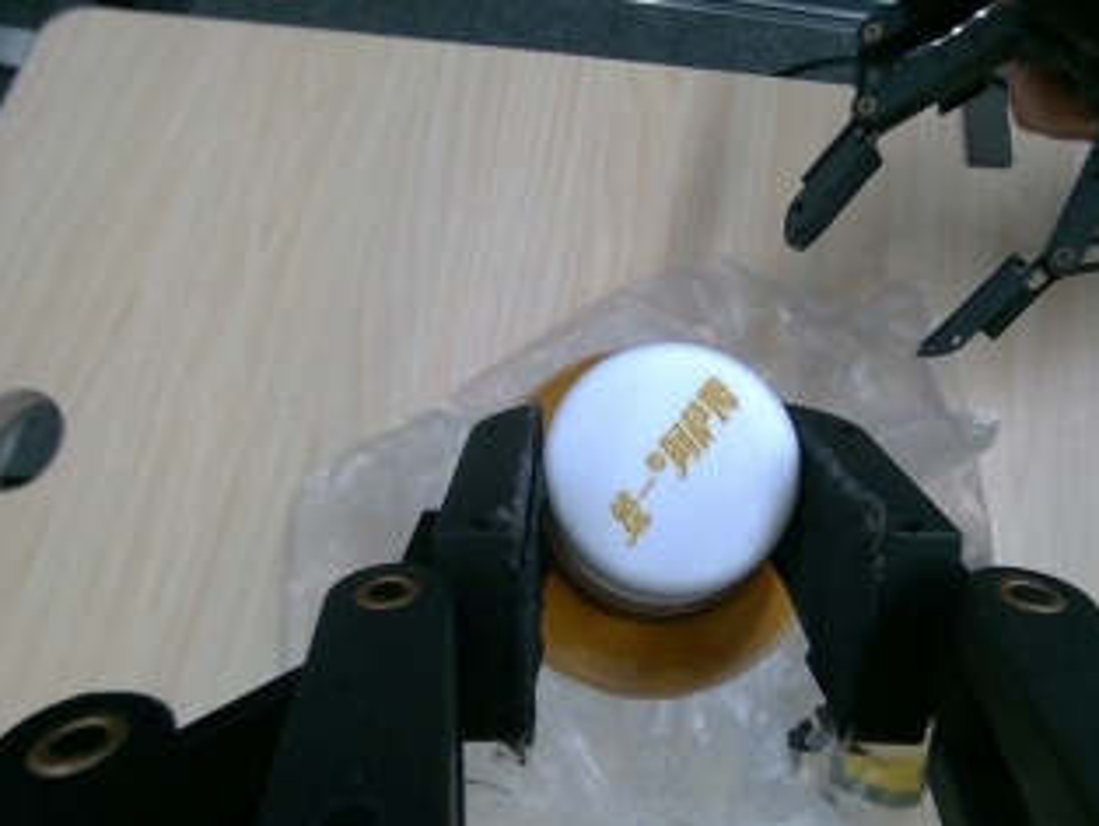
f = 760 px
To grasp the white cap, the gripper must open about 3.0cm.
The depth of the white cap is 9.1cm.
